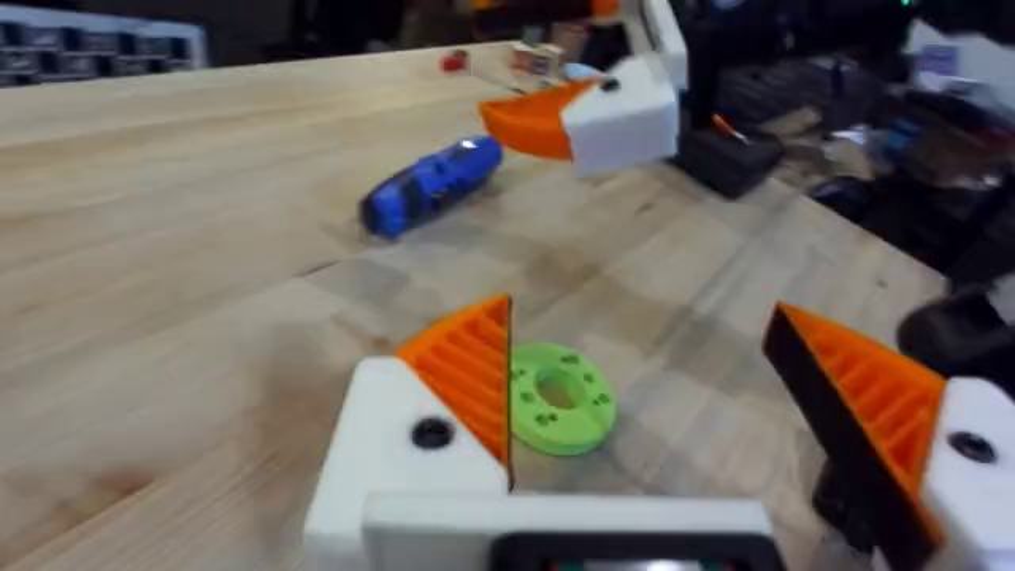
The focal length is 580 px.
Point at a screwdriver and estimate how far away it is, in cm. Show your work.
Location: (432, 181)
Endpoints: (417, 161), (446, 207)
Span in pixels = √((446 − 417)² + (207 − 161)²) = 54 px
Actual span ≈ 4.8 cm
Distance from the camera = focal length × actual span / span in pixels = 580 × 4.8 / 54 = 51.6 cm
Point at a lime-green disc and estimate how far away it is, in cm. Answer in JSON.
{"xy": [554, 395], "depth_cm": 41.2}
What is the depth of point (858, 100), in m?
1.592
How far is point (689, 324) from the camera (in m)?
0.543
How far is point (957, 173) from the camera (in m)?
1.705
